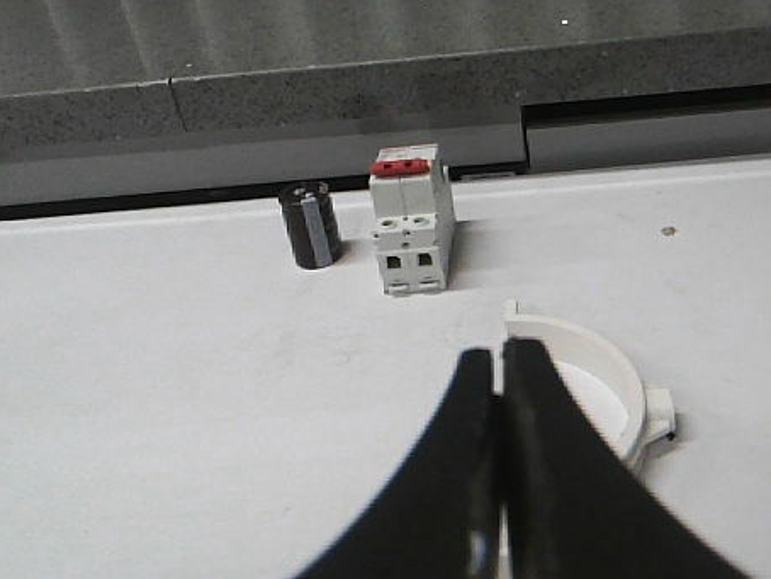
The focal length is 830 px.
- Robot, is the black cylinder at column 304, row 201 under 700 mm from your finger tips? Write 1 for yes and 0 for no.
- 1
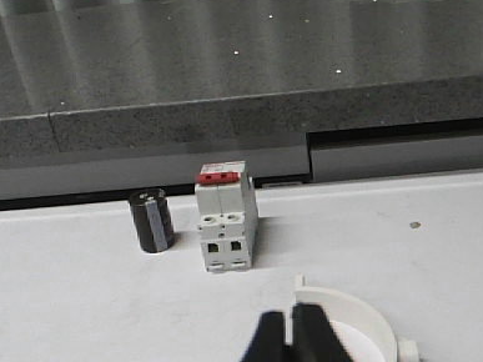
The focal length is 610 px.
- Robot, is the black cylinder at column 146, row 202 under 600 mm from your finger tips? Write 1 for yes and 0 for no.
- 1
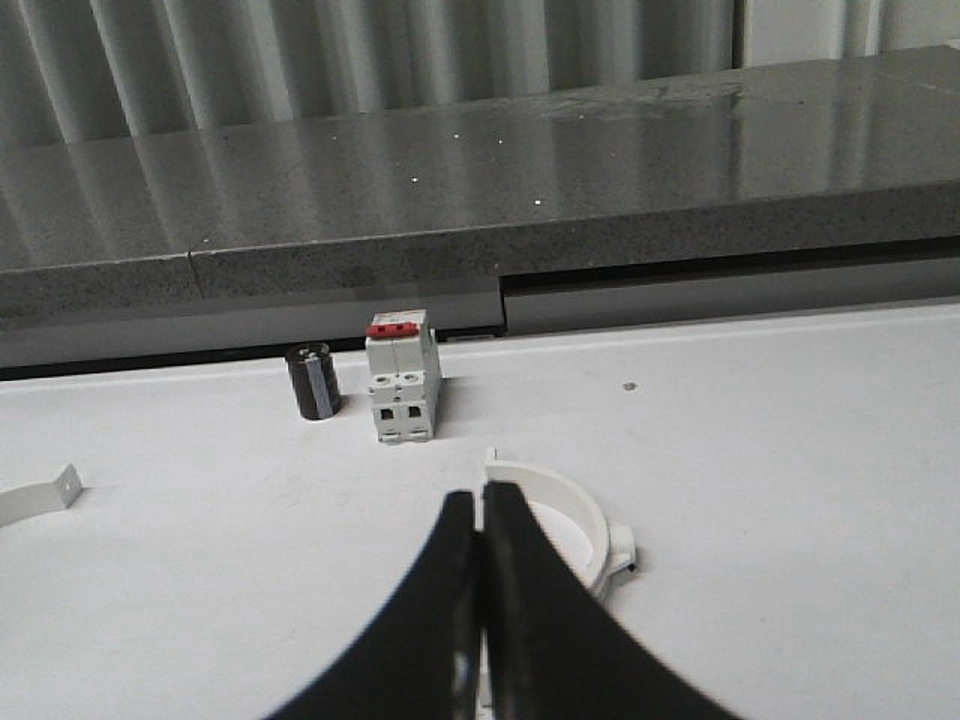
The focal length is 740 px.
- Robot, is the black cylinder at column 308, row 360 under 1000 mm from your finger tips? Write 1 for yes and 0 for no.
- 1
